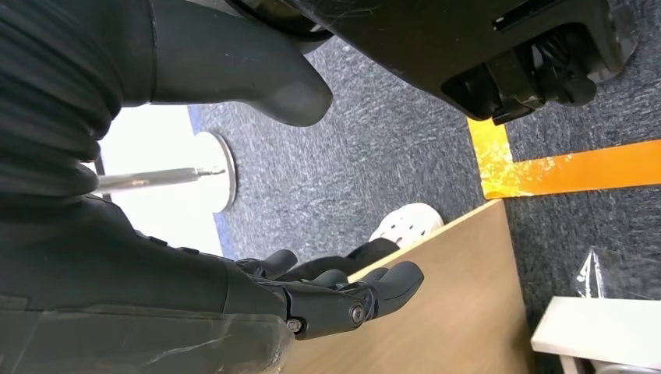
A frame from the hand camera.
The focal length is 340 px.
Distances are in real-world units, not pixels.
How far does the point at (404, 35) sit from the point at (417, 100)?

51.3 cm

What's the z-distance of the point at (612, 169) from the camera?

45.5 cm

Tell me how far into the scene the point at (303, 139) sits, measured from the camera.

88.8 cm

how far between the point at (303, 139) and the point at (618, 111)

63.7 cm

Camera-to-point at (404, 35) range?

15.7 cm

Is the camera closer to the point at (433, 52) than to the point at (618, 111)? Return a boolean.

true

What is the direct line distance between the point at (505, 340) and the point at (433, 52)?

46.2 cm

